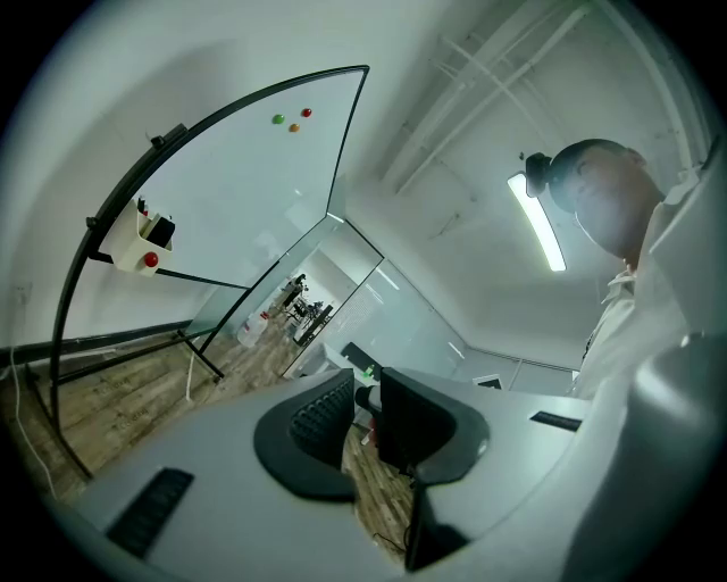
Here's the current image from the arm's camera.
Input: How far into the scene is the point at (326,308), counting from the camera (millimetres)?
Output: 3390 mm.
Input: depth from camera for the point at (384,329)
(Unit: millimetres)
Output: 2416 mm.
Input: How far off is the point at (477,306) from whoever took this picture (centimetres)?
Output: 290.7 cm.
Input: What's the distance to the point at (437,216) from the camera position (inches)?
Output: 101.0 in.
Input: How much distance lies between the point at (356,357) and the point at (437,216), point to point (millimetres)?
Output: 2522 mm.
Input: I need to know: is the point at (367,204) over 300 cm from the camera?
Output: Nope.
